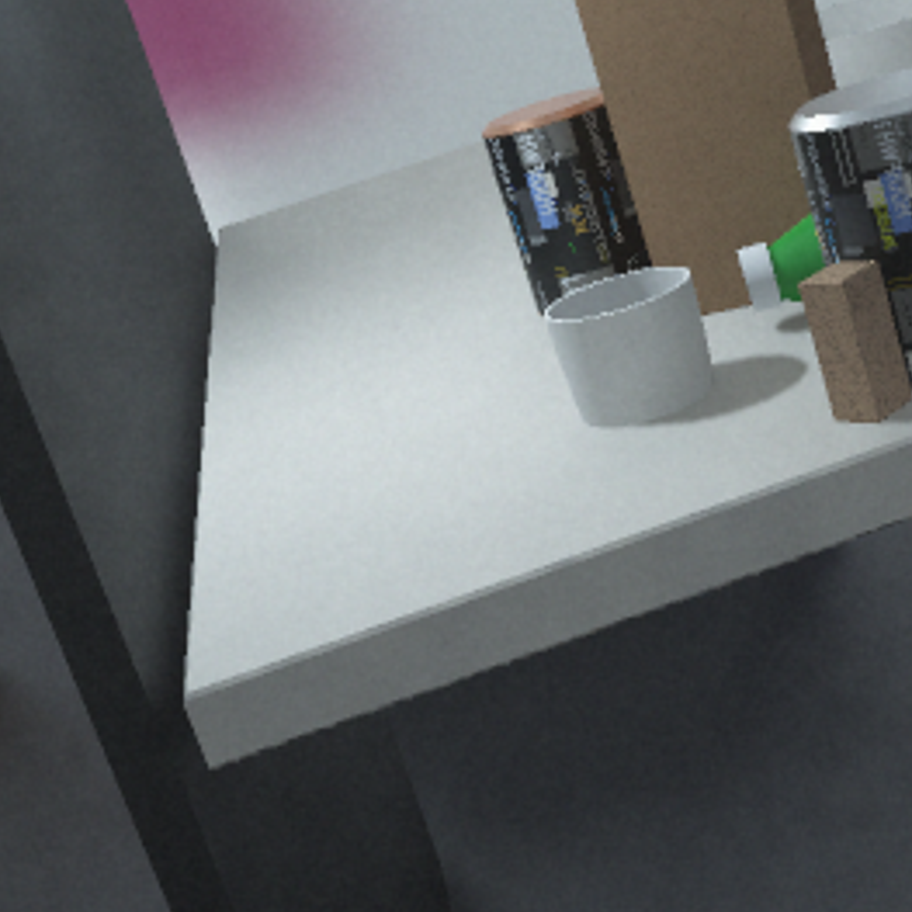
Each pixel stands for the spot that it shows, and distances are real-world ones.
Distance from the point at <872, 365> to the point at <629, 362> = 117 millimeters
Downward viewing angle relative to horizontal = 17°
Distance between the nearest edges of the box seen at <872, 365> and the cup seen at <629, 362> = 84 millimeters
